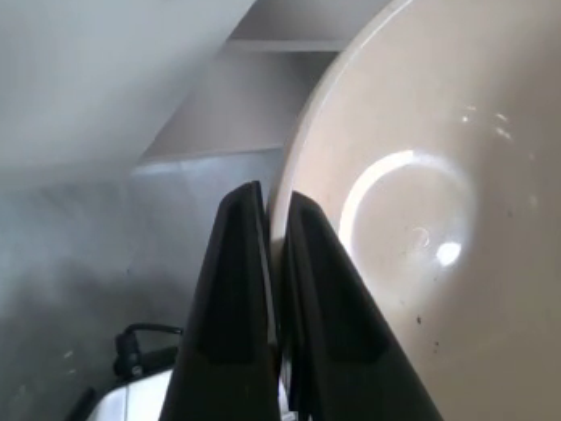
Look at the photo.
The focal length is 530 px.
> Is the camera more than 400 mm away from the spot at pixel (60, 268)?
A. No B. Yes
B
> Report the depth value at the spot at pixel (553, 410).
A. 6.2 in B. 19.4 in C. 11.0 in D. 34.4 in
A
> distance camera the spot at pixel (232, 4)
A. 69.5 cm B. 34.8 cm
B
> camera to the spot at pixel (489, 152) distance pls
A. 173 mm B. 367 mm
A
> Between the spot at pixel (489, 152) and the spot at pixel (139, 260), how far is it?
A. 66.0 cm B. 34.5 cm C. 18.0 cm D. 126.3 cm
A
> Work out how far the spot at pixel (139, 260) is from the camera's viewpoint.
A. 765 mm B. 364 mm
A
